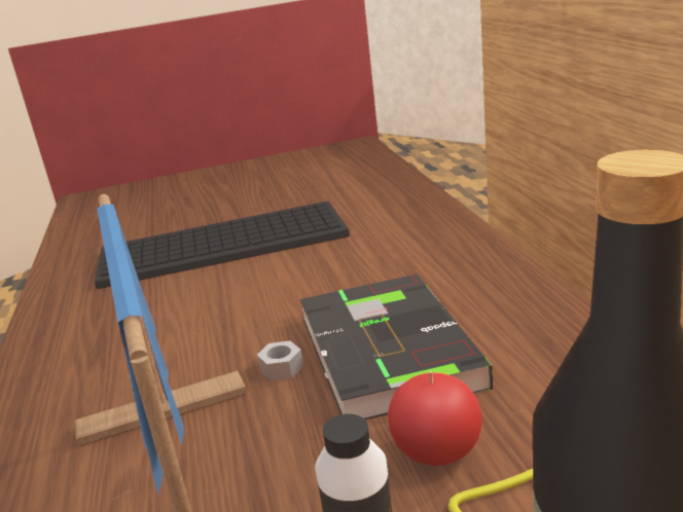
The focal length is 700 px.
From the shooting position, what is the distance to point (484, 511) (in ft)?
1.662

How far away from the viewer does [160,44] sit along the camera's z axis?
131.7cm

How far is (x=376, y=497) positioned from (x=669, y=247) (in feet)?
0.916

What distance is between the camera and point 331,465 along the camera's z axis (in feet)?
1.485

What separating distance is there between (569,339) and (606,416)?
0.447m

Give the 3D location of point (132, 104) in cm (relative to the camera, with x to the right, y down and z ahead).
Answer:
(-40.5, -29.4, 134.3)

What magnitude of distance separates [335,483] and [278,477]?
127 mm

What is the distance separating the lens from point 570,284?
1.340m

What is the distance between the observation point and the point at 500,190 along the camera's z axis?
5.109 ft

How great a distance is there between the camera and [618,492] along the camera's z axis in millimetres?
267

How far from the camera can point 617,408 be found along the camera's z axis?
0.870 ft

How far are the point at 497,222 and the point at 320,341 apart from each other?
100.1 centimetres

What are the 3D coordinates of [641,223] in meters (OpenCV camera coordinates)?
(0.102, -0.011, 0.244)

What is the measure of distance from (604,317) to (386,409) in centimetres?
37.7

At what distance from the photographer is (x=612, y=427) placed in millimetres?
266

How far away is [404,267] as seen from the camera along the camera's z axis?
2.912ft

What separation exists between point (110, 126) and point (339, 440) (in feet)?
3.522

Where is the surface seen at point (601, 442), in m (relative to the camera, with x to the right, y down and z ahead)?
(0.098, 0.071, 0.269)
